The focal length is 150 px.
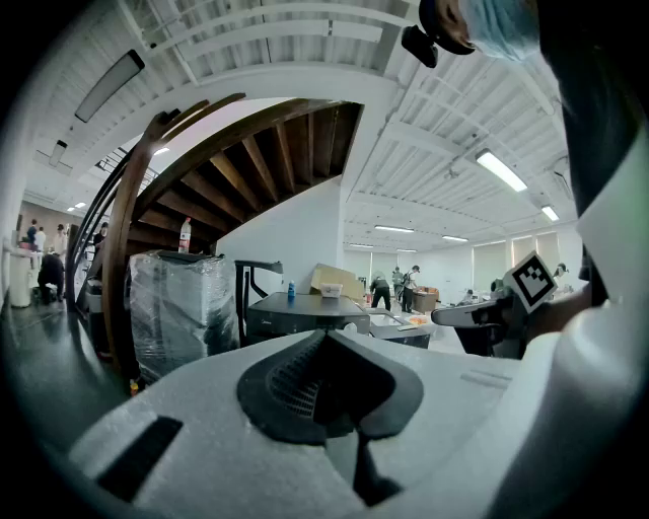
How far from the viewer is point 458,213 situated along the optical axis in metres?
3.297

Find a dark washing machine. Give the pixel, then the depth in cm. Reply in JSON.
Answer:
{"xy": [302, 309], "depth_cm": 73.9}

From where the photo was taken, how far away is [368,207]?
368.6cm

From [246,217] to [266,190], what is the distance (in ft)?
1.850

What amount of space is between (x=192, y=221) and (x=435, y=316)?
86.90 inches

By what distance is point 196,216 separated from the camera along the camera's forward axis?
1304 millimetres

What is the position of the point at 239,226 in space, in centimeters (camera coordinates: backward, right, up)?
(-202.7, -124.8, 40.4)

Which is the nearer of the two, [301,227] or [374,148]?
[374,148]

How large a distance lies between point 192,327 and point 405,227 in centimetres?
544.4

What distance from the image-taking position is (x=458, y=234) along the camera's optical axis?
4652 mm

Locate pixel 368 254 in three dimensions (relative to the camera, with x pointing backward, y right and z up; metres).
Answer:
(-5.811, 1.636, -0.016)

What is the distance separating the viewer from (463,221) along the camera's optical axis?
11.832ft

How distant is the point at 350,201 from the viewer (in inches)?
126.67

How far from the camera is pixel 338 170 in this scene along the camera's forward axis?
7.326 ft

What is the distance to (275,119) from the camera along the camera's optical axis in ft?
2.843

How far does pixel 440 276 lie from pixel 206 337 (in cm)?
730.0

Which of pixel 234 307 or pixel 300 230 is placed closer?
pixel 234 307

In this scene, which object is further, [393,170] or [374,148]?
[393,170]
